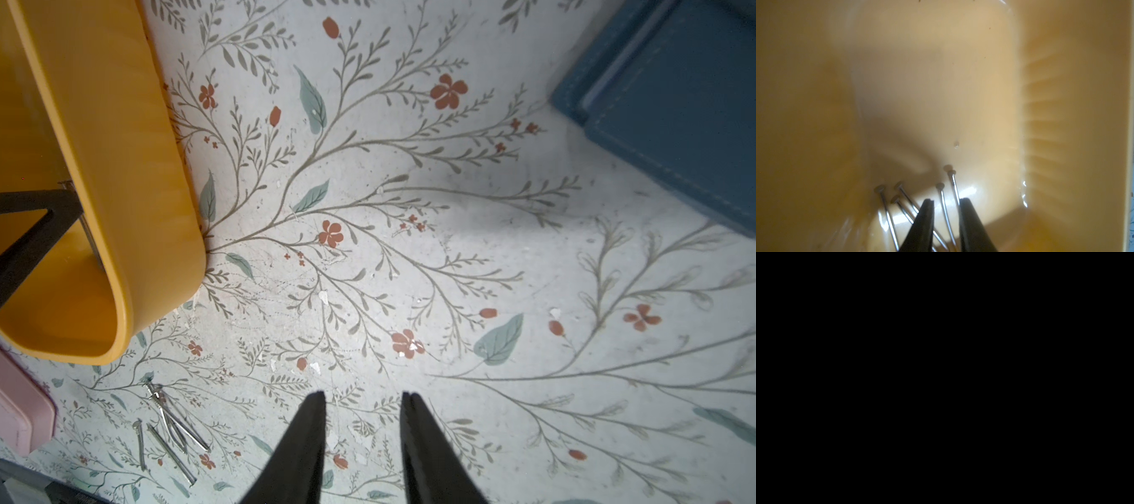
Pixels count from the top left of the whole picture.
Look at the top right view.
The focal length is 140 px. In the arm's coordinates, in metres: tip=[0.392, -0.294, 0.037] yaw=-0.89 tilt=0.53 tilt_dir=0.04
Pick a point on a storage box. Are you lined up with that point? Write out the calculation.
Storage box: pixel (1070, 109)
Going straight down, the gripper lands at: (937, 193)
Offset right in the picture ≈ 0.084 m
Offset up in the picture ≈ 0.061 m
Picture right, in the arm's axes = (cos(yaw), sin(yaw)) = (cos(-0.89), sin(-0.89)) = (0.629, -0.777)
Picture up, in the arm's axes = (-sin(yaw), cos(yaw)) = (0.777, 0.629)
Move = offset right * picture right + offset up * picture up = 0.084 * (0.629, -0.777) + 0.061 * (0.777, 0.629) = (0.100, -0.027) m
New position = tip + move = (0.392, -0.294) + (0.100, -0.027) = (0.492, -0.321) m
Length of the move = sqrt(0.100^2 + (-0.027)^2) = 0.104 m
Lined up (within 0.02 m)? 0.104 >= 0.02, so no
